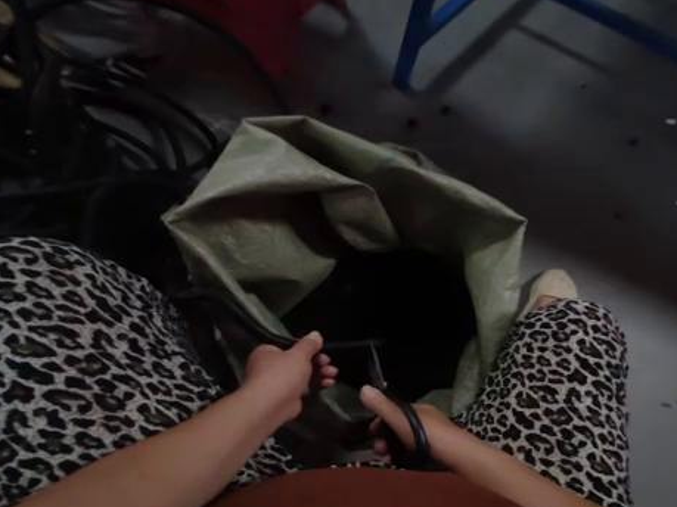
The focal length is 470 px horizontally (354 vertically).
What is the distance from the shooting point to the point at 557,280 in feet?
2.82

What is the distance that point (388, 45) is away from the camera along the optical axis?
1.20 metres

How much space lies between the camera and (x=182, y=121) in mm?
987

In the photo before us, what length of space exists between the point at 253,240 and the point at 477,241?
0.884ft

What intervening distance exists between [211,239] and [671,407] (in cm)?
91.3

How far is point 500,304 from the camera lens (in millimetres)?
524

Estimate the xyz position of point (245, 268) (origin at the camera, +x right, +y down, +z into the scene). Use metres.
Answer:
(-0.108, 0.029, 0.580)

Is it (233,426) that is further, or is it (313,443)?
(313,443)

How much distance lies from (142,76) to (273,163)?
0.69 m

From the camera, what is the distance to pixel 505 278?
53.2 centimetres

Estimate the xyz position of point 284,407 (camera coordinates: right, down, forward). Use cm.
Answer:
(-4.4, 16.4, 35.8)

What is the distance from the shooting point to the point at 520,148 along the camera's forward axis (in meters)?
1.06

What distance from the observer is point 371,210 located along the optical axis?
56.9cm

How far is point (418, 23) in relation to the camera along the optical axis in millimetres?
986

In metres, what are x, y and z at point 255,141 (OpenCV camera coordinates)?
(-0.079, -0.144, 0.524)

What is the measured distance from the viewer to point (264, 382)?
0.36 meters

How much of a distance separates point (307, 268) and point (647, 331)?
30.66 inches

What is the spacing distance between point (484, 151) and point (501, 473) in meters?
0.92

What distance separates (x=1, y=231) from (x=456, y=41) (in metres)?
1.08
